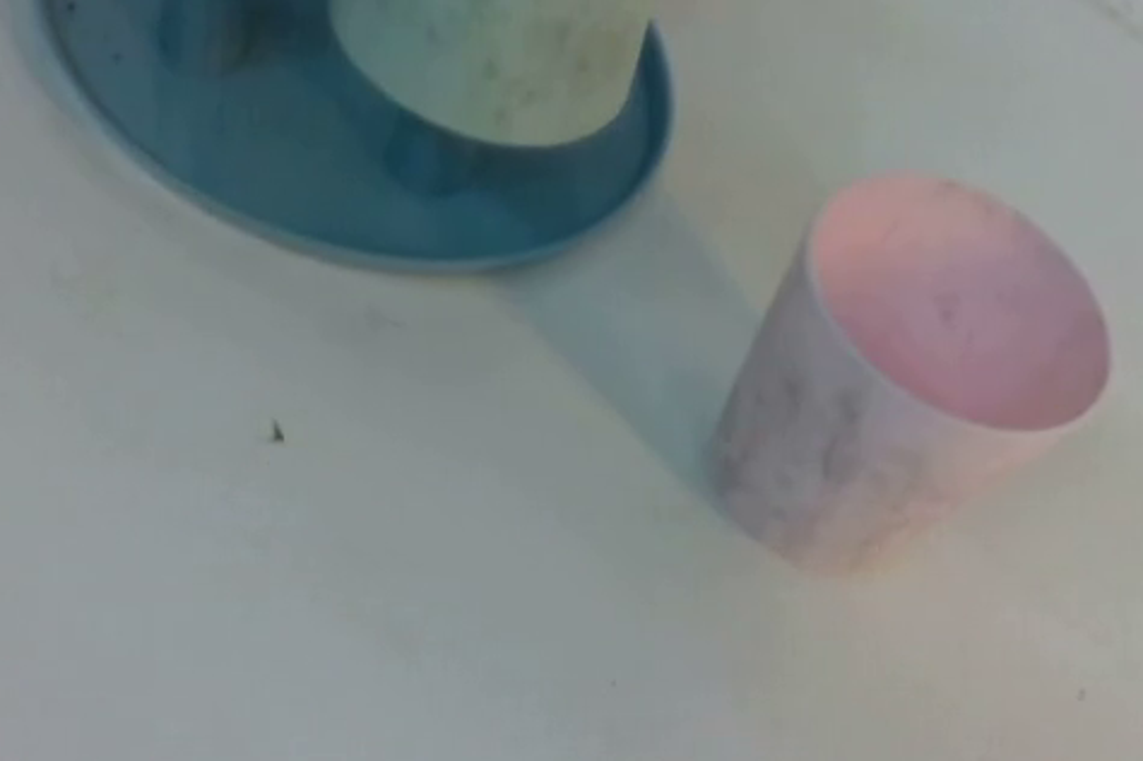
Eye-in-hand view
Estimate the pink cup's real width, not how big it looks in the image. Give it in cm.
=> 6.9
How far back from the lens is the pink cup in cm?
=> 38.4
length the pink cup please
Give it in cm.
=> 10.1
